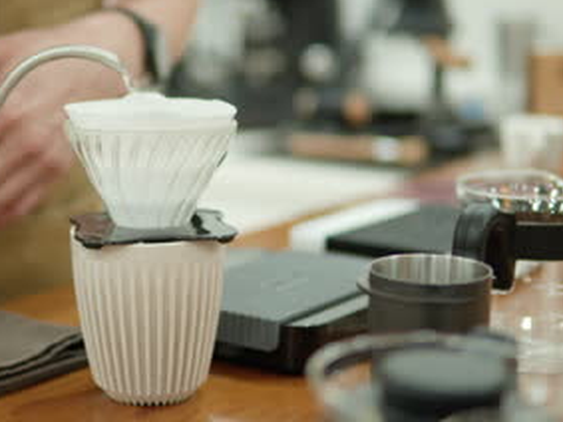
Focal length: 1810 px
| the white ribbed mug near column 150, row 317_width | 86 mm |
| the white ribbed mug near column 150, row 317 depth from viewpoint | 959 mm |
